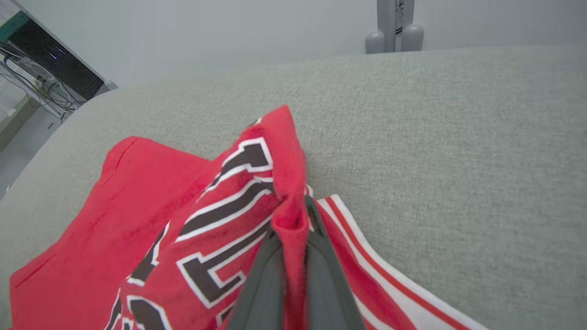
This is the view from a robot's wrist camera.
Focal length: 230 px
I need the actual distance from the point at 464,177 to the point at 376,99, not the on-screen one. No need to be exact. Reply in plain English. Measured in 3D, the distance from the point at 464,177 to the point at 376,99 is 9 centimetres.
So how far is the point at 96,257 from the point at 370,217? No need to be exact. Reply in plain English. The actual distance between the point at 96,257 and the point at 370,217 is close to 21 centimetres.
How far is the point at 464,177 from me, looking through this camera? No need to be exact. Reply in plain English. In camera coordinates, the point at 464,177 has a depth of 14 centimetres.
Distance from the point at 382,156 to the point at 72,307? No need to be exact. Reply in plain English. The 3D distance between the point at 72,307 and the point at 382,156 comes to 25 centimetres.
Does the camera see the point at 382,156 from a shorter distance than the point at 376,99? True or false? True.
